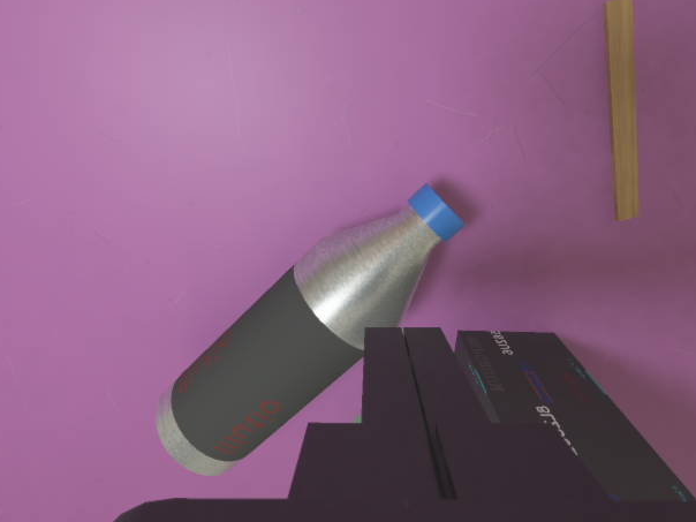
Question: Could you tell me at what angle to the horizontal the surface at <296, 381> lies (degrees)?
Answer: 10

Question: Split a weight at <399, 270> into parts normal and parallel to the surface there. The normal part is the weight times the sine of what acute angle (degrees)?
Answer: 64

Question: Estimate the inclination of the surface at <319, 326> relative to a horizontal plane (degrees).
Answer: 15

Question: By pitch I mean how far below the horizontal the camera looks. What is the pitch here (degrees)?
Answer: 67

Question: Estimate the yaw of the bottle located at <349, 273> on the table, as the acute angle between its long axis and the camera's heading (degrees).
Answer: 46

